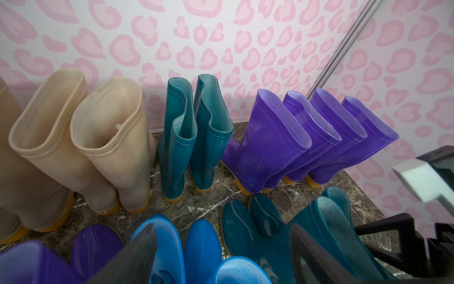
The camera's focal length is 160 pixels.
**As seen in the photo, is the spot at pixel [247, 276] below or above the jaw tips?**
Below.

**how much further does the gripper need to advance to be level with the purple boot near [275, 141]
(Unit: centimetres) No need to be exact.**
Roughly 24 cm.

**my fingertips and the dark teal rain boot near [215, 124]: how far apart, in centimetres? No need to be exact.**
Roughly 19 cm.

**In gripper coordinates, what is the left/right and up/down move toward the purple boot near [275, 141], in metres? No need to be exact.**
Right: 0.11 m, down: 0.06 m.

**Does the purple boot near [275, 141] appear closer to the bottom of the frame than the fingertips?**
No.

